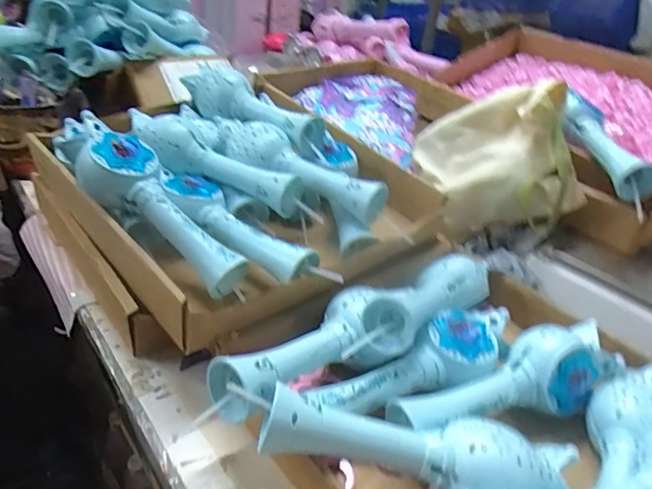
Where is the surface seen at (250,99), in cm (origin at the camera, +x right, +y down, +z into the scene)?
(-10.6, -20.1, 70.8)

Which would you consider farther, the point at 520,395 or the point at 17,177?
the point at 17,177

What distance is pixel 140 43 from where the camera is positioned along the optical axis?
0.810m

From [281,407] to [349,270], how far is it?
241mm

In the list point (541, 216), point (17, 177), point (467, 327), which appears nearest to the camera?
point (467, 327)

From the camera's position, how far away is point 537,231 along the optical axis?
0.645m

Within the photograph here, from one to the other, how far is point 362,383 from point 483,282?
19.8 cm

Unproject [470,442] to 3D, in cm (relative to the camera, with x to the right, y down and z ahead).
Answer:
(10.2, 14.0, 36.2)

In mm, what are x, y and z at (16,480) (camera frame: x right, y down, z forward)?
(-589, 450, 971)

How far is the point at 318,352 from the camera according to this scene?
0.437 metres

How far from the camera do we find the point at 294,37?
1417mm

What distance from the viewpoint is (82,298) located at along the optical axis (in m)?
0.575

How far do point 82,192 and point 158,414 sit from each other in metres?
0.250

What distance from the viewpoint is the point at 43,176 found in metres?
0.657

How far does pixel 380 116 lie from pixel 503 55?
0.297 m

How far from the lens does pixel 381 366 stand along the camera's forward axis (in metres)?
0.468

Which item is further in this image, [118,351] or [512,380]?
[118,351]

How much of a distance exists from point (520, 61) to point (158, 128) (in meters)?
0.717

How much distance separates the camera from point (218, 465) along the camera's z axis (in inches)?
16.18

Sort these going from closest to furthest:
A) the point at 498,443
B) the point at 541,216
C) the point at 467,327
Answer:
the point at 498,443
the point at 467,327
the point at 541,216

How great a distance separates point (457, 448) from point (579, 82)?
0.775 m

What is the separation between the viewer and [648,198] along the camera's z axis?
24.54 inches

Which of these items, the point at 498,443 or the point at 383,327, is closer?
the point at 498,443
